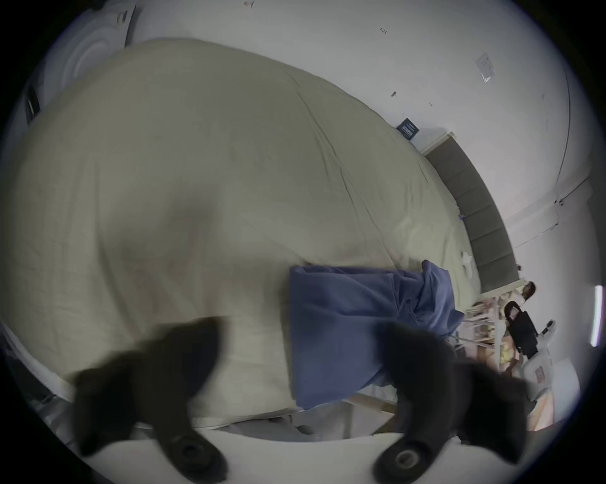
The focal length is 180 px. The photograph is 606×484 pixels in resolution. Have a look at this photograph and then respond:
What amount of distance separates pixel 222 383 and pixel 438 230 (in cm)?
70.4

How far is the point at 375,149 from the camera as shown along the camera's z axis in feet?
1.330

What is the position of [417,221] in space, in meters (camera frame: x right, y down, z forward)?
(0.294, -0.056, 0.402)

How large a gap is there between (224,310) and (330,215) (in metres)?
0.159

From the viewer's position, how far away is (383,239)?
10.50 inches

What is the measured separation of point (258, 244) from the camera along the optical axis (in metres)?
0.155

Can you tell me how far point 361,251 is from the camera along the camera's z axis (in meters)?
0.226

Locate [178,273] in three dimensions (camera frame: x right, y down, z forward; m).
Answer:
(-0.092, 0.022, 0.111)

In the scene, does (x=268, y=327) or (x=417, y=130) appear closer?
(x=268, y=327)

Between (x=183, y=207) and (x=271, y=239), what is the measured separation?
84 mm

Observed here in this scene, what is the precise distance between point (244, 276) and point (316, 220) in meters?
0.102

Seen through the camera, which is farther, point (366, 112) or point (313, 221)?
point (366, 112)

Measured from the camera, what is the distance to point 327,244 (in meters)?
0.198

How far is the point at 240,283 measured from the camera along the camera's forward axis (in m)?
0.136

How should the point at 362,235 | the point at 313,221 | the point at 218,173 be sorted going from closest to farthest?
the point at 218,173
the point at 313,221
the point at 362,235

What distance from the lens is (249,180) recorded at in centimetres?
17.2

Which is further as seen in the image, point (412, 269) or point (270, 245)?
point (412, 269)

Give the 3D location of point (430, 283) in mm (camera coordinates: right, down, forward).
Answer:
(205, 66, 237)

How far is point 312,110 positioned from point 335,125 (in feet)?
0.194

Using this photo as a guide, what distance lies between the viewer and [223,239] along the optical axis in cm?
13.9

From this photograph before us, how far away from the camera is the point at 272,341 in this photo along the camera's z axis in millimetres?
133

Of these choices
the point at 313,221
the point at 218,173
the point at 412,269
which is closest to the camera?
the point at 218,173

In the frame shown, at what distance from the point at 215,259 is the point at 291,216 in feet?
0.291
